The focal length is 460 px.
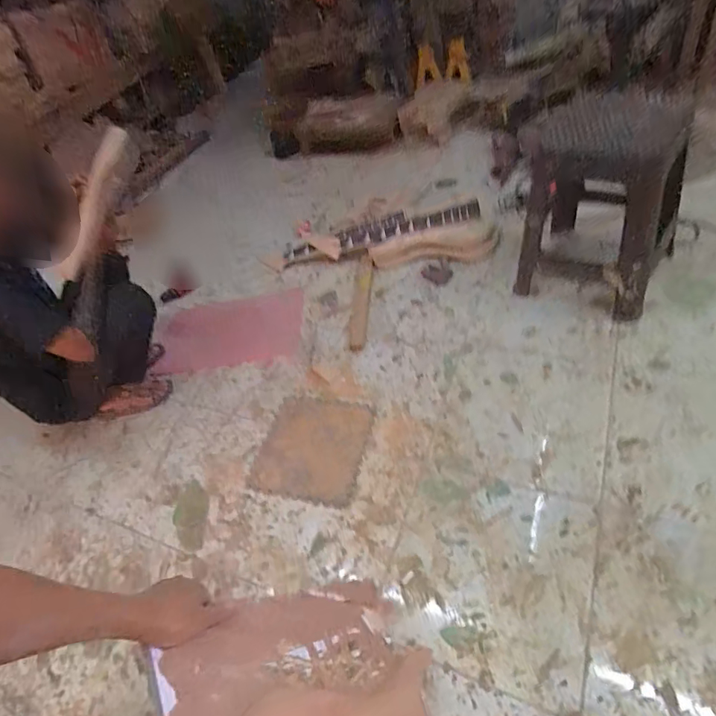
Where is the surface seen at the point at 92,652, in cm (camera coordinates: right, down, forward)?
(-61.2, 67.9, 106.5)

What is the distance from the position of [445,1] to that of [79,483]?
231.0cm

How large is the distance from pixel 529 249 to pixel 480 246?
0.570ft

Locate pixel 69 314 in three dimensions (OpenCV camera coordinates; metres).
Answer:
(-0.846, -0.126, 1.353)

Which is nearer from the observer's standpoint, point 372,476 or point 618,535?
point 618,535

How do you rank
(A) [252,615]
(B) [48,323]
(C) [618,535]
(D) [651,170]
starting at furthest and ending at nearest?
(B) [48,323]
(D) [651,170]
(C) [618,535]
(A) [252,615]

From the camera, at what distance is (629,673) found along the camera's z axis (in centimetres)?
80.7

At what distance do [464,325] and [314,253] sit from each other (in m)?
0.67

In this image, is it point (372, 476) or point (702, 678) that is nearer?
point (702, 678)

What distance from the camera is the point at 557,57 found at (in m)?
1.86

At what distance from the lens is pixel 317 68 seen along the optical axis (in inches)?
73.63

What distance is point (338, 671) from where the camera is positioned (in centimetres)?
63.2

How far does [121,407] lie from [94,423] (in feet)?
0.34

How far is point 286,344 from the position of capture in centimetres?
187.0

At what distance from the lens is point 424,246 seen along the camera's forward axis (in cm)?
160.4

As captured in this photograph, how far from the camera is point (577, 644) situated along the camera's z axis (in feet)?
2.77

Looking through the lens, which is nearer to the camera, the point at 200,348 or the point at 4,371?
the point at 4,371

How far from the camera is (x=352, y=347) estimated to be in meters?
1.49

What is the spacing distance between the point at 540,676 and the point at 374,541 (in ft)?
1.30

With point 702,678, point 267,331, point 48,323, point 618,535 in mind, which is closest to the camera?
point 702,678

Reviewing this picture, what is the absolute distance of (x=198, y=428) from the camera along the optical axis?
4.602ft

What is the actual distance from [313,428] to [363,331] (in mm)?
375

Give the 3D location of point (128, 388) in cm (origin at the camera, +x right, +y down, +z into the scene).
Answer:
(-76.1, 10.2, 153.1)
